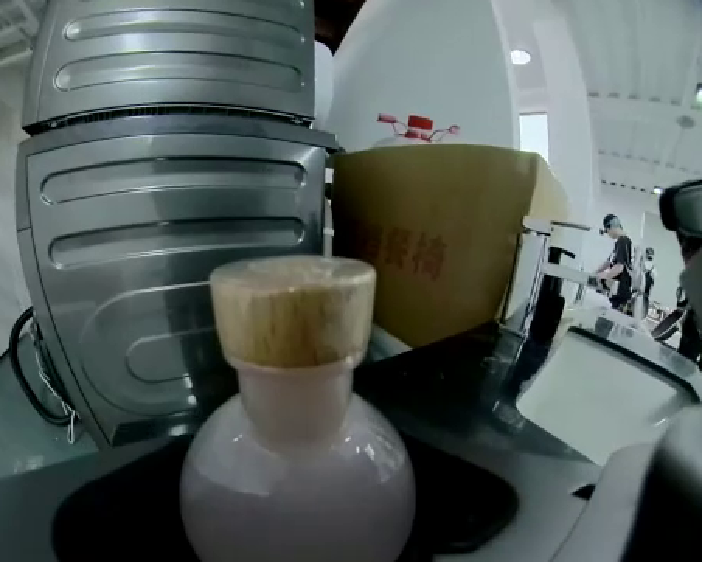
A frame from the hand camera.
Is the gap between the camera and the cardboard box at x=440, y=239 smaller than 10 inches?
no
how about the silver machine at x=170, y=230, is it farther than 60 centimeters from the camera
no
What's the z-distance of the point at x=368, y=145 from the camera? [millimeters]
1404 millimeters
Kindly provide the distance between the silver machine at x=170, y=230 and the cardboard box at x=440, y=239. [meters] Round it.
0.48 meters
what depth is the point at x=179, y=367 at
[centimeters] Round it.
31 centimeters
